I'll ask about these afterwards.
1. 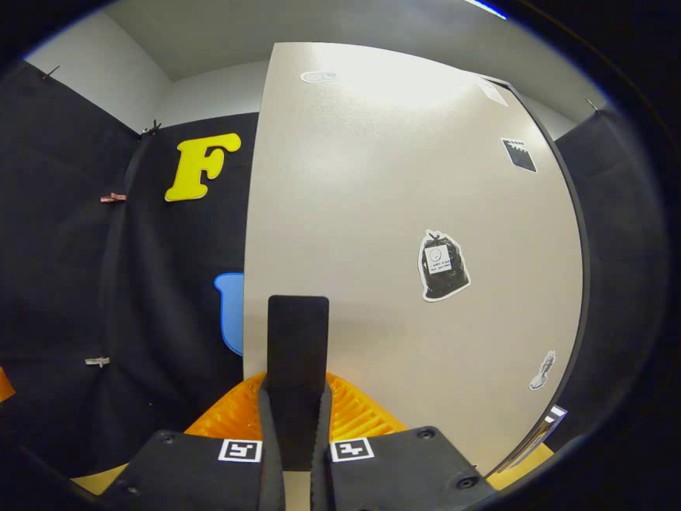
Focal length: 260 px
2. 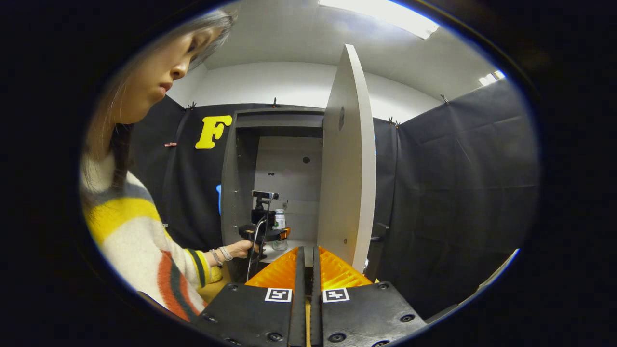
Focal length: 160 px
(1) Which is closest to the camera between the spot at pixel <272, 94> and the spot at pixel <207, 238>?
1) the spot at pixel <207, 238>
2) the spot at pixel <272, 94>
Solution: 1
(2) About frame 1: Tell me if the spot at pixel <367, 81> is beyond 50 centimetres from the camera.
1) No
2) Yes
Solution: 1
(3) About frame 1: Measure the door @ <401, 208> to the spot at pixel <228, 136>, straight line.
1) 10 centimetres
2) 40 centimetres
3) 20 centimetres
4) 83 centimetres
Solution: 4
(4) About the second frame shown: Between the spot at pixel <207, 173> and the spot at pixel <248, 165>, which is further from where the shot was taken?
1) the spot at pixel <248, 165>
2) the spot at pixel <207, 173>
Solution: 2
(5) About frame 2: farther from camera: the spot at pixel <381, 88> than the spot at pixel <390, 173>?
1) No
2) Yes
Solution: 2
